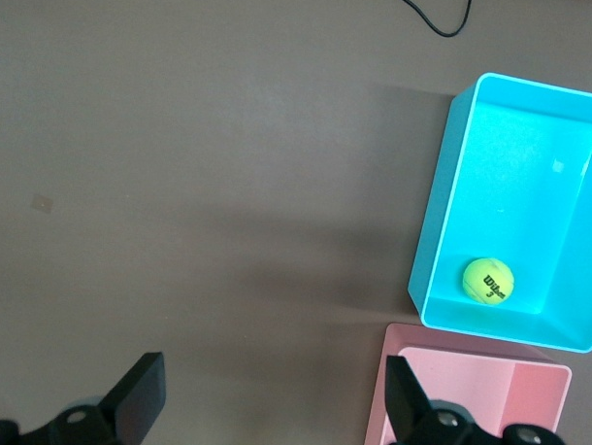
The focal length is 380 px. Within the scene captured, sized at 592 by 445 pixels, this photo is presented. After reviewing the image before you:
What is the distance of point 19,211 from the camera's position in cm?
56.7

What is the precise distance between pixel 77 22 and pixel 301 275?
477 mm

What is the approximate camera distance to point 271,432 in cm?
62.0

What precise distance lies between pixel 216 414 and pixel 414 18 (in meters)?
0.68

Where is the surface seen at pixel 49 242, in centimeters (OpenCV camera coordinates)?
(-37.5, 3.0, 57.4)

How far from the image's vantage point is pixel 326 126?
21.38 inches

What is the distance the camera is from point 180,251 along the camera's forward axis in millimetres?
574

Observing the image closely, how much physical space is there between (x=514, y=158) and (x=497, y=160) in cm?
2.6

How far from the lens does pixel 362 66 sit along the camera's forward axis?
0.53m

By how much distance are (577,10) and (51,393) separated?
0.98m

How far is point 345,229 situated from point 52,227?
1.449 feet

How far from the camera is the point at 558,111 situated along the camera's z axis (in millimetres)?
507

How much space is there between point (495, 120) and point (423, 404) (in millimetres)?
533

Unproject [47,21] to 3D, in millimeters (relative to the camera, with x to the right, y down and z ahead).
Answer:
(-344, -277, 525)

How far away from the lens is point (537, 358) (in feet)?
1.66

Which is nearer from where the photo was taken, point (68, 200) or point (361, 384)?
point (68, 200)

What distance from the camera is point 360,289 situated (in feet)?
1.90

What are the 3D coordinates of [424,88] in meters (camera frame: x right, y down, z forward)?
(0.184, -0.191, 0.533)

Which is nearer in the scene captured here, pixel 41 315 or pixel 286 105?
pixel 286 105

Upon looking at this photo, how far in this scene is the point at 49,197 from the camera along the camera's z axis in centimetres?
56.3

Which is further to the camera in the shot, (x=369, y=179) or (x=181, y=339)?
(x=181, y=339)
